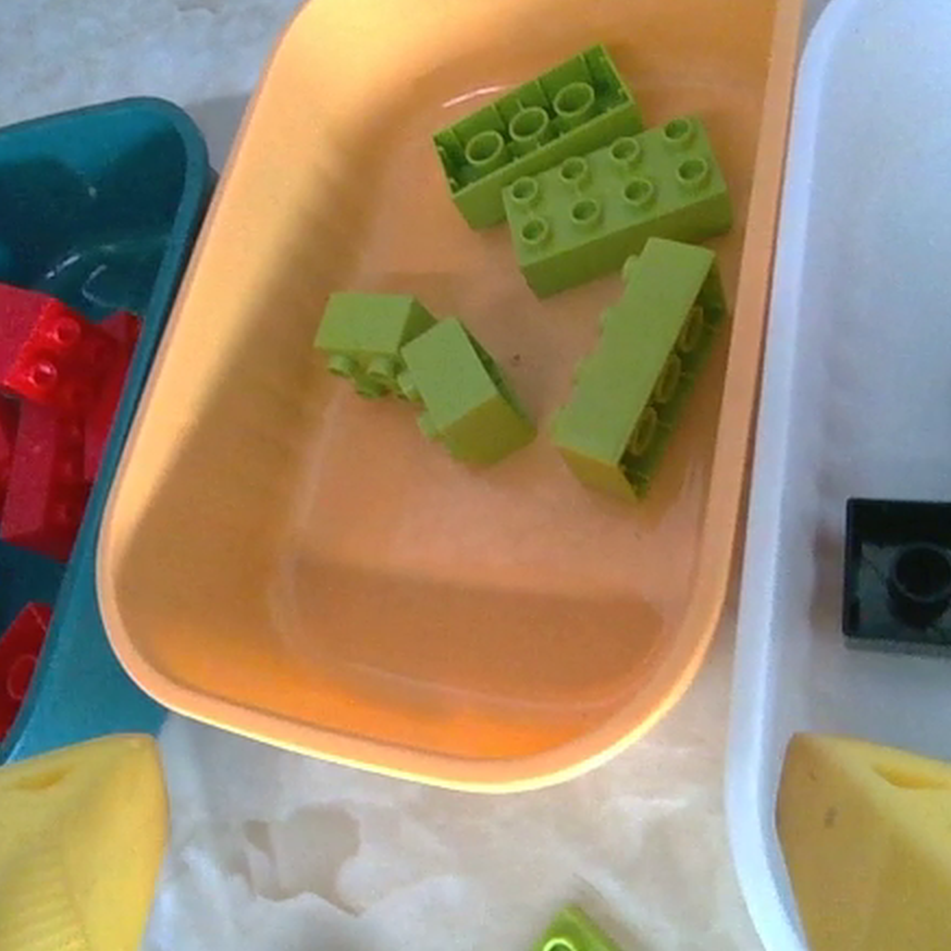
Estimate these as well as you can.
**Question:** From the viewpoint of the camera, is the lime-green studded lego at pixel column 582, row 216 to the right or left of the orange tray at pixel column 334, row 593?
**Answer:** right

**Question:** Do the gripper's fingertips sit more than 10 in away from the green lego at pixel column 621, row 414, measured in a straight line?
**Answer:** No.

**Question:** To get the orange tray at pixel column 334, row 593 to the green lego at pixel column 621, row 414, which way does it have to go in the frame: down or up?
**Answer:** up

**Question:** I need the image direction: is the lime-green studded lego at pixel column 582, row 216 up or down from the green lego at pixel column 621, row 414 in this shot?
**Answer:** up

